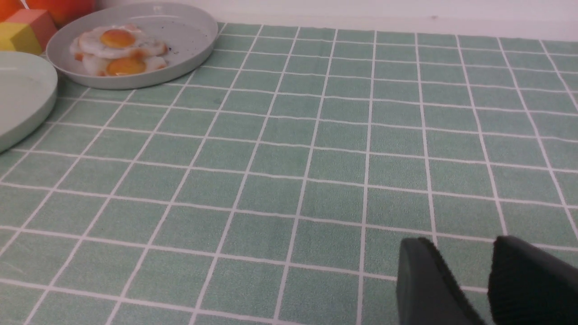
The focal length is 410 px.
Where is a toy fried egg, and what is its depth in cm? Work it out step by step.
Location: (113, 42)
Edge pixels: (71, 44), (157, 39)
Span in pixels = √((157 − 71)² + (44 − 39)²) = 86 px
True span ≈ 9.9 cm
Depth = focal length × true span ÷ span in pixels = 410 × 9.9 ÷ 86 = 47.2 cm
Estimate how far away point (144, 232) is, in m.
0.290
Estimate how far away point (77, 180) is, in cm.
32.9
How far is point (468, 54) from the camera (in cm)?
47.0
